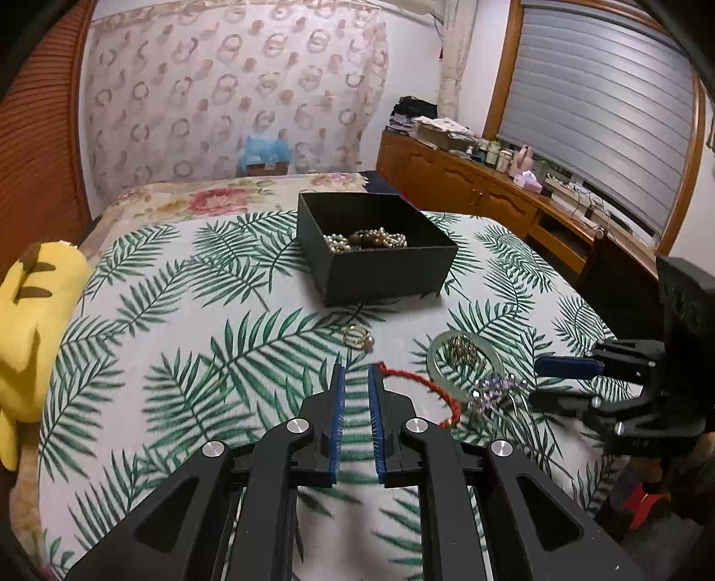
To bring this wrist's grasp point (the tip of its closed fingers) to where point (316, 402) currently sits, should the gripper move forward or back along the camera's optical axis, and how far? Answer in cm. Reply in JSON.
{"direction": "back", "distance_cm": 3.7}

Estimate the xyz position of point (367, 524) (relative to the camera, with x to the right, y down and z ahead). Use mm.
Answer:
(6, 122, 116)

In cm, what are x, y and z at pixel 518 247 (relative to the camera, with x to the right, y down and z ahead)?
(29.4, -10.4, 43.2)

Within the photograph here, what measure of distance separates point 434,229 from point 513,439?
0.701 ft

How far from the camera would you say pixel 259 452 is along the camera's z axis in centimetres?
6.6

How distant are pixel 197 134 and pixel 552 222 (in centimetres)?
228.7

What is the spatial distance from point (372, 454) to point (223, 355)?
0.125m

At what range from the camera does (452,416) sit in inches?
6.89

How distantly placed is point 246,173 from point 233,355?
1.871m

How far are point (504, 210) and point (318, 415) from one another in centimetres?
152.9

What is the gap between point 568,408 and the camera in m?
0.131

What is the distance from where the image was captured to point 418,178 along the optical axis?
180.7 cm

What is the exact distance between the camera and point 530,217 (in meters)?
1.139

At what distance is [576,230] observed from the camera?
930 millimetres

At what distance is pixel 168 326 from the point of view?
0.190 m

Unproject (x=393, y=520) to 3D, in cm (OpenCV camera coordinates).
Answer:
(2.1, 12.2, 11.9)

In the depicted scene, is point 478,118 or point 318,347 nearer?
point 318,347

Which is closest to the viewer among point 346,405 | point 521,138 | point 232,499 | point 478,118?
point 232,499

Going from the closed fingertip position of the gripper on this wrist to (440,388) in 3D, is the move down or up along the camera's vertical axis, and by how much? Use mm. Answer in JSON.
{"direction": "down", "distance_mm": 28}

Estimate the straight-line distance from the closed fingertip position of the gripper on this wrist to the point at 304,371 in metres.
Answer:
0.069

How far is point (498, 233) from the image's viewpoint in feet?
1.499

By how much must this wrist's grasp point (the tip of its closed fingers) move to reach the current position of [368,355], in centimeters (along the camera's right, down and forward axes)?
(0.8, 0.5, 7.7)

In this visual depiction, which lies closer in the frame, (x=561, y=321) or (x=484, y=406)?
(x=484, y=406)

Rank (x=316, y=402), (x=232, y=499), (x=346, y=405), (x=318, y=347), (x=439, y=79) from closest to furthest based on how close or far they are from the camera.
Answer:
(x=232, y=499), (x=316, y=402), (x=346, y=405), (x=318, y=347), (x=439, y=79)

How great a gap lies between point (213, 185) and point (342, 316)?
1269mm

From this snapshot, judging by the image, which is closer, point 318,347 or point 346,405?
point 346,405

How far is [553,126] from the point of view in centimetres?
115.0
